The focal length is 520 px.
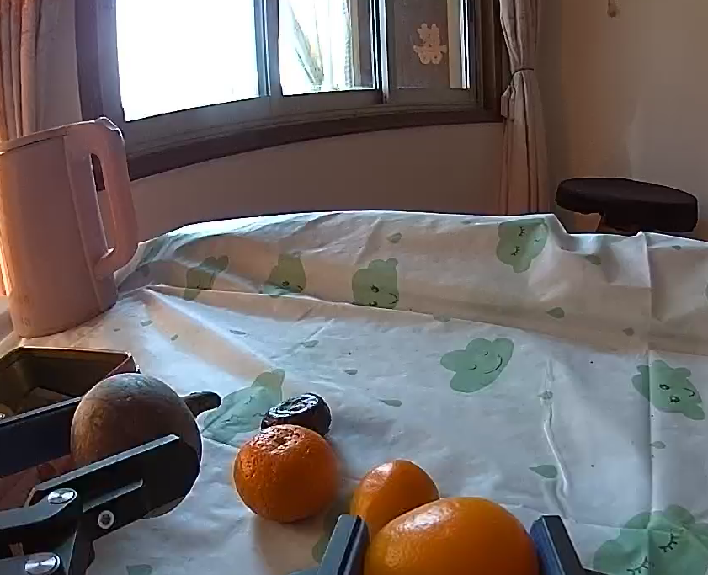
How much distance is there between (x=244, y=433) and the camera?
282 mm

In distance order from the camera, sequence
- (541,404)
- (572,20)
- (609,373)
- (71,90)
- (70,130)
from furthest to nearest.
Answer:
(572,20), (71,90), (70,130), (609,373), (541,404)

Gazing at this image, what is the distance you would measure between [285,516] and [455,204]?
2073mm

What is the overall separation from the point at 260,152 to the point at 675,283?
1.34 meters

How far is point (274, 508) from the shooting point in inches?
8.01

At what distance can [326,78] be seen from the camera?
69.89 inches

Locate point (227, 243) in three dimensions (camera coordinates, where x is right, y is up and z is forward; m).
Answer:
(-0.132, 0.049, 0.530)

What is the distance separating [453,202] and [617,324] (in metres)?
1.88

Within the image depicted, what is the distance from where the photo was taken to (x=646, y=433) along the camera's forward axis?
0.23 m

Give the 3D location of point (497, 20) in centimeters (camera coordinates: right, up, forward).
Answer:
(59.8, 129.3, 215.1)

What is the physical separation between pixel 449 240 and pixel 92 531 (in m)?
0.37

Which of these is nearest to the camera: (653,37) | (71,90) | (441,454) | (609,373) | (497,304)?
(441,454)

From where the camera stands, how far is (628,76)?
6.822 ft

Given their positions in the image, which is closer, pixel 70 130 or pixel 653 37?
pixel 70 130

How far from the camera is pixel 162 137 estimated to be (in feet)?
4.37

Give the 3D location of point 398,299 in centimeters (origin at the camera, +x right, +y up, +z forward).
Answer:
(3.7, -1.0, 42.6)

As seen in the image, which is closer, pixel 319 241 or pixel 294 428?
pixel 294 428

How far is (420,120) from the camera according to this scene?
1949 mm

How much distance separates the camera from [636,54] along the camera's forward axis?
2.02 m

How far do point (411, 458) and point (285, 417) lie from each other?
0.07 metres

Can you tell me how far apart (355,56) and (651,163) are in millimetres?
1431

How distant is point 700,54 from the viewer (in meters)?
1.79

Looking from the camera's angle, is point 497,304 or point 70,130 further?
point 70,130
